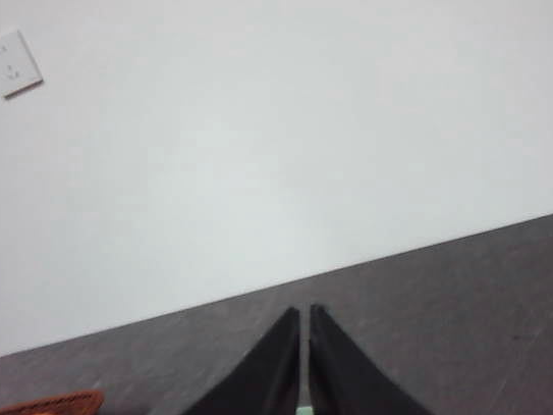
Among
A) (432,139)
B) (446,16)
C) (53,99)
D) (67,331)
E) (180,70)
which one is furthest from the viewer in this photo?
(67,331)

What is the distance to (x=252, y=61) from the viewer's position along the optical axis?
28.60 inches

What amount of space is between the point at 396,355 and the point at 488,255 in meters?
0.239

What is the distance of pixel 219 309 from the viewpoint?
82.5 centimetres

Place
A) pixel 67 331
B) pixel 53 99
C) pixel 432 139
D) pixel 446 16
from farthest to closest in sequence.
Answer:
1. pixel 67 331
2. pixel 53 99
3. pixel 432 139
4. pixel 446 16

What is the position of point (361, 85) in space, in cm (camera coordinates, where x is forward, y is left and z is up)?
(70.1, -13.0, 18.7)

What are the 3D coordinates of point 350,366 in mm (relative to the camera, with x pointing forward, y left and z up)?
(90, -15, -31)

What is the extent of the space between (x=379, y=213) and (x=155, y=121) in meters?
0.404

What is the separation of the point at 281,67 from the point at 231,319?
0.413m

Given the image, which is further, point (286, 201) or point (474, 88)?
point (286, 201)

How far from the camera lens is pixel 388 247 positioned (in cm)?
76.8

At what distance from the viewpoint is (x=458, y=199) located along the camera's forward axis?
719 mm

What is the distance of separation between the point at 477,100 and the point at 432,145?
9.0cm

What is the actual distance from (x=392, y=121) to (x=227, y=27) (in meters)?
0.294

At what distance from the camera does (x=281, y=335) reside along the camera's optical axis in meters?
0.105

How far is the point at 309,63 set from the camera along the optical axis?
2.326ft

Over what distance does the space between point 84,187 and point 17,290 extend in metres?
0.277

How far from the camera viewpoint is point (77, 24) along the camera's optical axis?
2.514ft

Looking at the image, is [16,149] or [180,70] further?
[16,149]

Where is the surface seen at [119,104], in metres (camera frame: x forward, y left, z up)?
(0.791, 0.261, 0.172)

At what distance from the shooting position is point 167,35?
743mm

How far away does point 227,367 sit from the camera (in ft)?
2.053

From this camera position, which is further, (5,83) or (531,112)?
(5,83)
